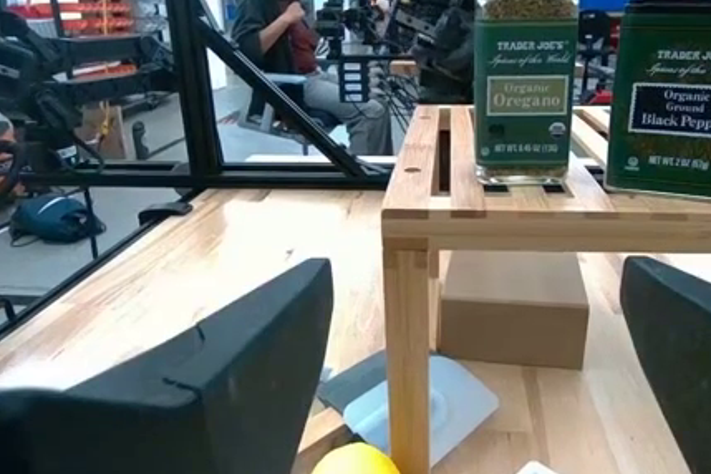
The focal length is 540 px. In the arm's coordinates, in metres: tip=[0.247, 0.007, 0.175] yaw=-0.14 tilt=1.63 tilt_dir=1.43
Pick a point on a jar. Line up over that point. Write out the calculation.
Jar: pixel (526, 50)
Where the gripper would land: below the picture
Gap right in the picture ~ 0.029 m
Gap up in the picture ~ 0.132 m
Picture right, in the arm's axes = (cos(yaw), sin(yaw)) = (cos(-0.14), sin(-0.14)) = (0.990, -0.140)
Picture up, in the arm's axes = (-sin(yaw), cos(yaw)) = (0.140, 0.990)
Move = gap right * picture right + gap up * picture up = 0.029 * (0.990, -0.140) + 0.132 * (0.140, 0.990) = (0.047, 0.127) m
Goal = tip + move = (0.247, 0.007) + (0.047, 0.127) = (0.294, 0.134) m
Distance to move = sqrt(0.047**2 + 0.127**2) = 0.135 m
Lined up to begin with (within 0.02 m)? 0.135 >= 0.02, so no
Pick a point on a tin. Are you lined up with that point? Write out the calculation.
Tin: pixel (693, 90)
Where the gripper would land: below the picture
Gap right in the picture ~ 0.098 m
Gap up in the picture ~ 0.128 m
Picture right, in the arm's axes = (cos(yaw), sin(yaw)) = (cos(-0.14), sin(-0.14)) = (0.990, -0.140)
Picture up, in the arm's axes = (-sin(yaw), cos(yaw)) = (0.140, 0.990)
Move = gap right * picture right + gap up * picture up = 0.098 * (0.990, -0.140) + 0.128 * (0.140, 0.990) = (0.115, 0.113) m
Goal = tip + move = (0.247, 0.007) + (0.115, 0.113) = (0.362, 0.120) m
Distance to move = sqrt(0.115**2 + 0.113**2) = 0.161 m
Lined up (within 0.02 m)? 0.161 >= 0.02, so no
